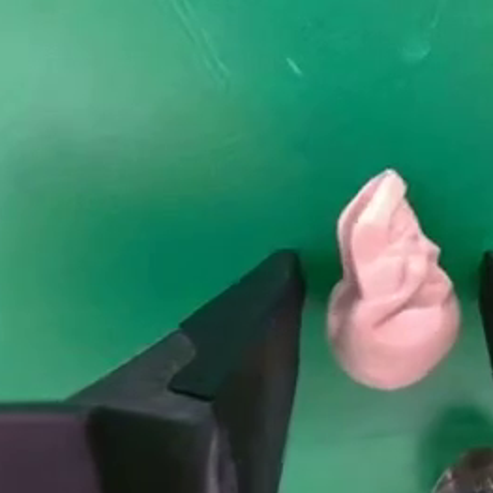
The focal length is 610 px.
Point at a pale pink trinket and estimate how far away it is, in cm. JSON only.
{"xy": [388, 293], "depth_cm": 9.6}
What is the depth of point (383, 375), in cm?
9.9
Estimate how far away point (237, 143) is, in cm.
11.5
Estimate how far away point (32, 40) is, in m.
0.112
